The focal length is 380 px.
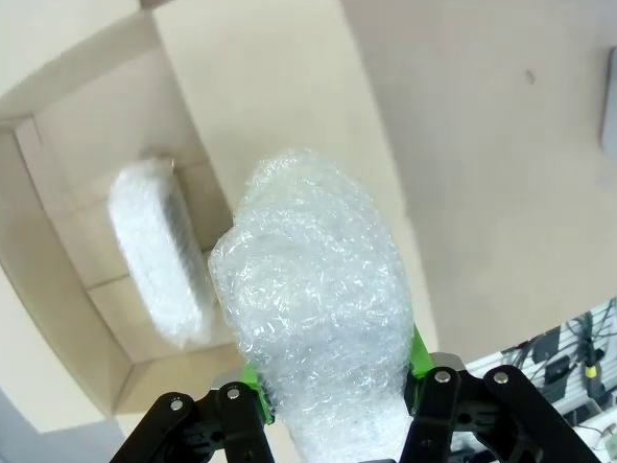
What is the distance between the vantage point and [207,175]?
1.191ft

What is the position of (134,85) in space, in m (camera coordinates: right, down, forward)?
(-0.172, -0.144, 0.326)

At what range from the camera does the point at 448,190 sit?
38.1 centimetres

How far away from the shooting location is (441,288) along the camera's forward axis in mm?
427

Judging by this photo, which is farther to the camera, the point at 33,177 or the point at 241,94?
the point at 33,177

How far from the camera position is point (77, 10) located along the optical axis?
20.9 centimetres

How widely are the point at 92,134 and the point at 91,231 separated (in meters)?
0.111

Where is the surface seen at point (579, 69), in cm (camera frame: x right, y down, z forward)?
(31.2, -18.6, 32.6)

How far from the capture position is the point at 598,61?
1.048 feet

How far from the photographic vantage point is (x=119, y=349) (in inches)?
17.20

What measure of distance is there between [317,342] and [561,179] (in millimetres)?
411

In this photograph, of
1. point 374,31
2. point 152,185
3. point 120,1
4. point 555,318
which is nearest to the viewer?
point 120,1

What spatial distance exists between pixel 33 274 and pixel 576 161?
63.1cm

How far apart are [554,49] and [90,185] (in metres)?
0.532

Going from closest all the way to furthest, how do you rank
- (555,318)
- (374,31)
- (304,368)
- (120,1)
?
(304,368) → (120,1) → (374,31) → (555,318)

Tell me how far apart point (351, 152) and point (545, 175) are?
275 millimetres

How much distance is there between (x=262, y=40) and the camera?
0.223 meters

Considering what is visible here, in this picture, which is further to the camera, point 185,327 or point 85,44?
point 185,327

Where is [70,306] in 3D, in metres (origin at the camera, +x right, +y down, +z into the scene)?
(-0.277, 0.087, 0.373)

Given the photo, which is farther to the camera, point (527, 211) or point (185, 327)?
point (527, 211)

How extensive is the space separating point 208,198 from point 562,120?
401mm

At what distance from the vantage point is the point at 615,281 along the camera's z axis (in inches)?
17.27

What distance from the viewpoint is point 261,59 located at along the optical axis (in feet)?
0.748
